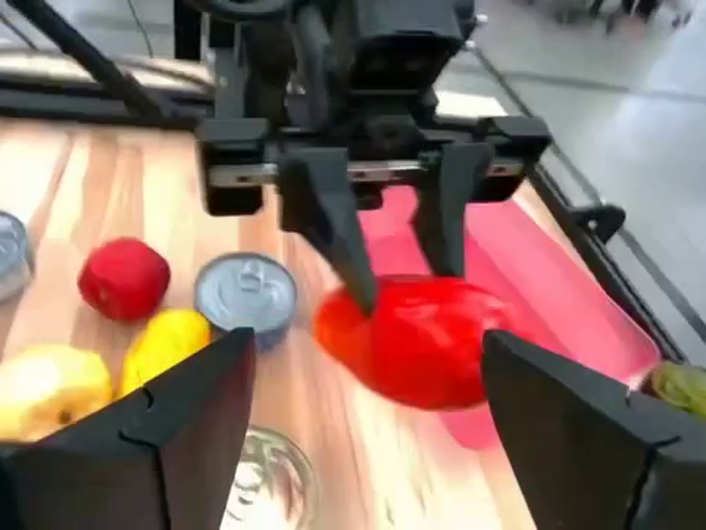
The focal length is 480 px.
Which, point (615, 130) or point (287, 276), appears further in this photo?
point (615, 130)

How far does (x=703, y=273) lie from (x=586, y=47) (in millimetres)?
2528

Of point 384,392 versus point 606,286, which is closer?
point 384,392

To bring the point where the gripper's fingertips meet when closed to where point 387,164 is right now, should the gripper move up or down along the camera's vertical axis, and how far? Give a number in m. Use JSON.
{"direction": "up", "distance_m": 0.071}

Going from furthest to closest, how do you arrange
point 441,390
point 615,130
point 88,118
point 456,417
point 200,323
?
point 615,130, point 88,118, point 456,417, point 200,323, point 441,390

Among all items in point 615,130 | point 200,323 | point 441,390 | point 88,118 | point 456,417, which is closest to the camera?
point 441,390

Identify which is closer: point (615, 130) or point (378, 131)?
point (378, 131)

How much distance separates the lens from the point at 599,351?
1.490 feet

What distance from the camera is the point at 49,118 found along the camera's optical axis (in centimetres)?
52.8

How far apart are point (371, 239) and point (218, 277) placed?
0.588 feet

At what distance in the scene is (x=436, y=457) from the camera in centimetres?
36.9

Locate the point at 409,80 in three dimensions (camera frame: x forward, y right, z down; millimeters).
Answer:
(234, 27, -90)

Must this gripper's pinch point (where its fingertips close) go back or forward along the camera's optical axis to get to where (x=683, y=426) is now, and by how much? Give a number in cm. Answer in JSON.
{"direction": "back", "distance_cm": 4.3}

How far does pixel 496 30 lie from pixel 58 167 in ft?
13.085

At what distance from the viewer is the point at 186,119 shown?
1.848ft

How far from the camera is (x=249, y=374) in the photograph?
0.098 metres

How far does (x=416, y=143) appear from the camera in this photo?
0.244 metres

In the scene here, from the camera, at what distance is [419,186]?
26.0 centimetres

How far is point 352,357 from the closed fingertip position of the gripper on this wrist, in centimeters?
10.0

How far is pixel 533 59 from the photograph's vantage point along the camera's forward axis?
351.6 cm

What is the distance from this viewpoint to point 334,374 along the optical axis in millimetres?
396

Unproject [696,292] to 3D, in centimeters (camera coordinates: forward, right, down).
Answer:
(210.5, 145.0, 11.5)

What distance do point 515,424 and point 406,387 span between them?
93 millimetres

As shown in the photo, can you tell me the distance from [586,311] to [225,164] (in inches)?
14.99

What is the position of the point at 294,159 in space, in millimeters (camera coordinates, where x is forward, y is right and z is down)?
(214, -26, -47)

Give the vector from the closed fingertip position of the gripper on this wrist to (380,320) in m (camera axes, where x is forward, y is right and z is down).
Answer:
(0.083, 0.007, 0.003)

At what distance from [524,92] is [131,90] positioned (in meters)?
3.054
